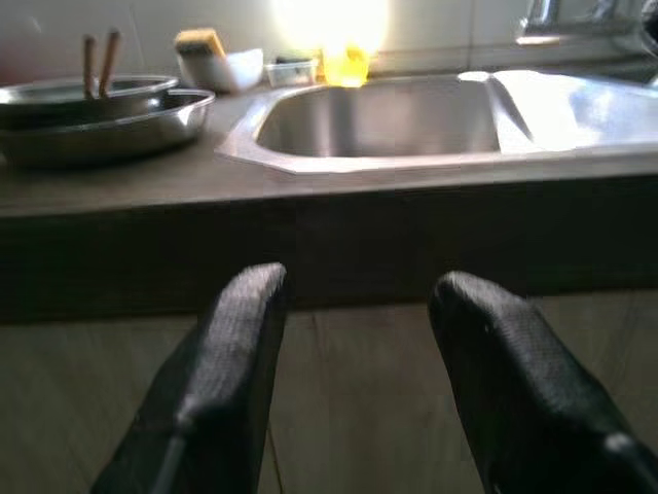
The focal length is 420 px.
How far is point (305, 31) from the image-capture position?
72.5 cm

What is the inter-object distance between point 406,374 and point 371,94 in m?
0.517

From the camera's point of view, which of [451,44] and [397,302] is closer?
[397,302]

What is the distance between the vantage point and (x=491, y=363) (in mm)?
70

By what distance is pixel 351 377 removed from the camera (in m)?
0.340

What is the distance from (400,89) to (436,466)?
56.9 centimetres

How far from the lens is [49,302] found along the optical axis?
0.269m

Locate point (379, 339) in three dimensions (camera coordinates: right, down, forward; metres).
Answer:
(0.035, 0.068, 0.316)

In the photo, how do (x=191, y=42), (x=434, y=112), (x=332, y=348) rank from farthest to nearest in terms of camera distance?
(x=434, y=112) > (x=191, y=42) > (x=332, y=348)

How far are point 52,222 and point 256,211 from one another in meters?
0.119

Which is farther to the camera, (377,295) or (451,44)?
(451,44)

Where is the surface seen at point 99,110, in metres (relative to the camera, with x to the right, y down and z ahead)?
(-0.170, -0.100, 0.306)

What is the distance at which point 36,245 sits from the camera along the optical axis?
24.8 cm

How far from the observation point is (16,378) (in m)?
0.337

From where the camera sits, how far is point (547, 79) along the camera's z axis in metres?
0.646

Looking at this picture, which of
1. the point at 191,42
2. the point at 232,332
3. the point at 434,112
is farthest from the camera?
the point at 434,112

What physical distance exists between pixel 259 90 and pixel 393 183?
0.504 m

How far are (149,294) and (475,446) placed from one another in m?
0.239

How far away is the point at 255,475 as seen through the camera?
70 mm

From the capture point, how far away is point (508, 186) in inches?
9.36

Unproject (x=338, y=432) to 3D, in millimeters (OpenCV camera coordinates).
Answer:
(5, 166, 379)

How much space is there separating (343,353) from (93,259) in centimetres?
18.5

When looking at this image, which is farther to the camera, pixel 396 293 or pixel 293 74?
pixel 293 74
